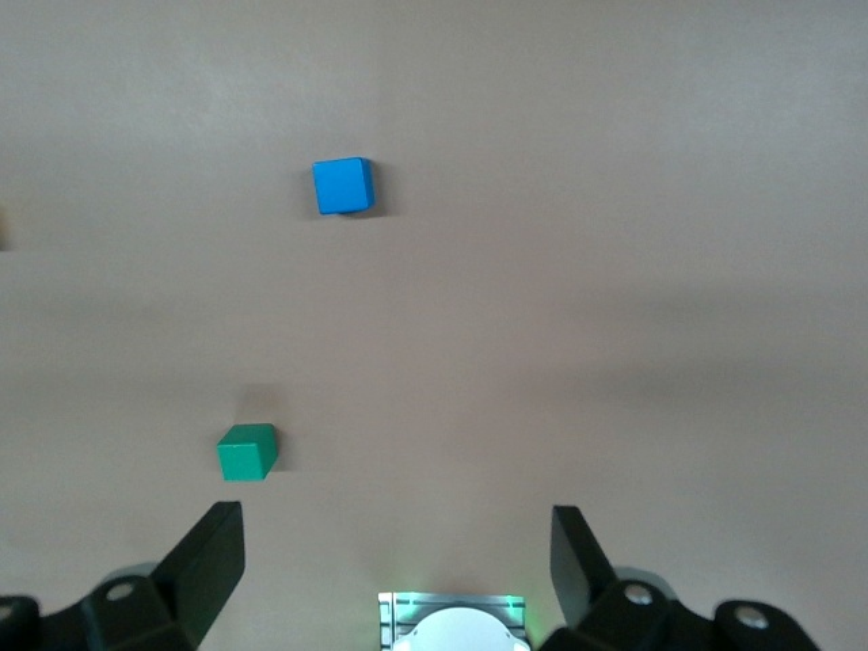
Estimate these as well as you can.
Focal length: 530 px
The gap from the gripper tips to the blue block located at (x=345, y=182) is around 15.7 inches.
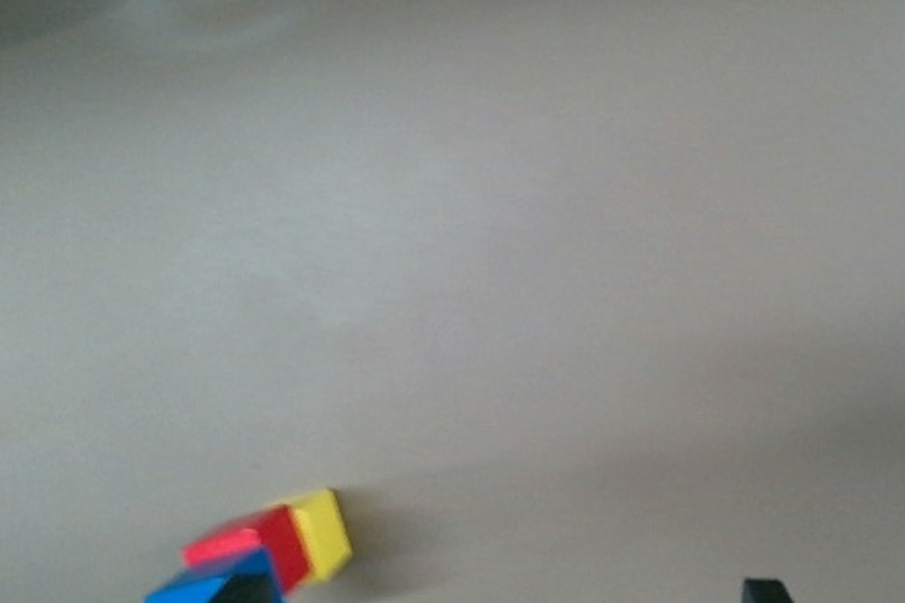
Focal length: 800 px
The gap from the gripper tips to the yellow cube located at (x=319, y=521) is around 16.0 inches.
